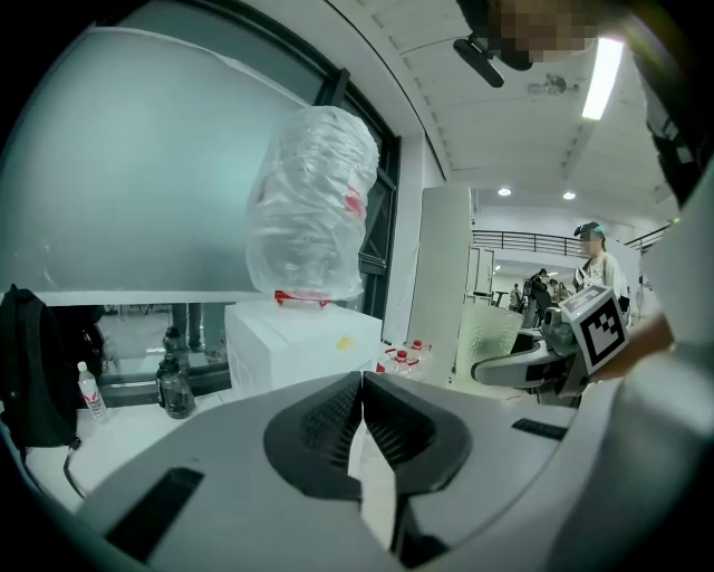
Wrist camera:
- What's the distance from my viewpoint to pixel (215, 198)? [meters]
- It's roughly 0.56 m from the lens.
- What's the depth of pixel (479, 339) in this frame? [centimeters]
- The camera is 19 cm from pixel (479, 339).
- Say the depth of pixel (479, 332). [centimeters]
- Roughly 19 cm.
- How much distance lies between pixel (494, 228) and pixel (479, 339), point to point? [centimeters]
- Approximately 766 cm.
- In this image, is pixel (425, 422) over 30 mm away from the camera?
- yep
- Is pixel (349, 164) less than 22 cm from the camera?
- nope
